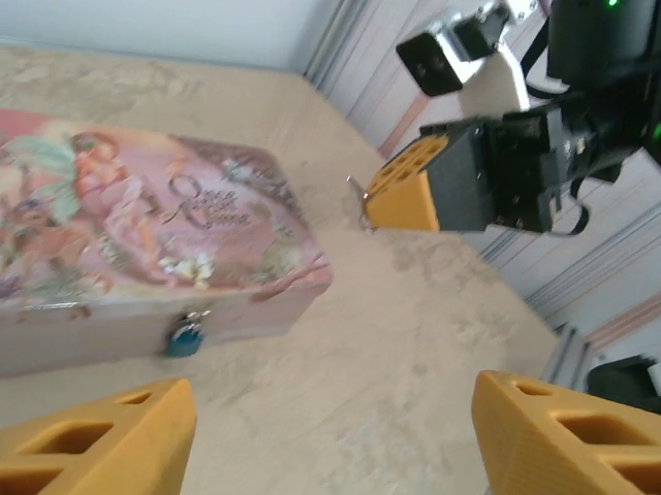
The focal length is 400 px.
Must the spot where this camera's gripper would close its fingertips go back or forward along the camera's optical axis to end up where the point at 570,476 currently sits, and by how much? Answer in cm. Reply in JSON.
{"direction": "back", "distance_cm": 3.6}

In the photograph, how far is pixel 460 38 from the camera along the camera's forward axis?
222 millimetres

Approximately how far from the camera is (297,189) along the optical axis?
571 millimetres

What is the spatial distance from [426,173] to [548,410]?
162mm

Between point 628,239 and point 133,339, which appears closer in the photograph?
point 133,339

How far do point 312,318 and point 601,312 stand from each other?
543 mm

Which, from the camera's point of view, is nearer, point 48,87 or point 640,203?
point 48,87

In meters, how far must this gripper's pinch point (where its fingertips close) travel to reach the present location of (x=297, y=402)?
0.282

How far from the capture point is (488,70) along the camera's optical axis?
0.236 metres

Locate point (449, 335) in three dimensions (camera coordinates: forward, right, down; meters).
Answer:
(0.520, 0.160, 0.118)

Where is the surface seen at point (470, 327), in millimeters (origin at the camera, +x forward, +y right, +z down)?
(555, 199, 114)

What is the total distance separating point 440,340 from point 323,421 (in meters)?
0.212

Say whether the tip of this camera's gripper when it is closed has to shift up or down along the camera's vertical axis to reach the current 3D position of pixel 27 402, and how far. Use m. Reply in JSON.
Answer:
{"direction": "down", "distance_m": 0.069}

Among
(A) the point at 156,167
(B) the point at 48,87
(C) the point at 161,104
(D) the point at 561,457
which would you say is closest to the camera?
(D) the point at 561,457

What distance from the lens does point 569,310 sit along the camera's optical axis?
0.704 m

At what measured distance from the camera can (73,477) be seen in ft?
0.181

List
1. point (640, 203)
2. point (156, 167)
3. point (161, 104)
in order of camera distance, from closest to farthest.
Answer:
point (156, 167), point (161, 104), point (640, 203)

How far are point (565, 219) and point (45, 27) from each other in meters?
0.854

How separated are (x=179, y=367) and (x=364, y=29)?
75.8 cm

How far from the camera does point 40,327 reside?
0.760ft

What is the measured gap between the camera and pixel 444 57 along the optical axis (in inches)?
9.00

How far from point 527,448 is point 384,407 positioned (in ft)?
1.150

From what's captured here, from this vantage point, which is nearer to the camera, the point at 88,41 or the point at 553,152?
the point at 553,152

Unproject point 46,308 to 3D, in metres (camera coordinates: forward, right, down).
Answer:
(0.221, -0.155, 0.036)

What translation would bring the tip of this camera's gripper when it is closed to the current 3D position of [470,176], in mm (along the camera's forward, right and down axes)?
(137, 82, -73)

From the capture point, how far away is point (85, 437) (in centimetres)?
7.2

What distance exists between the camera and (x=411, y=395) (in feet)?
1.386
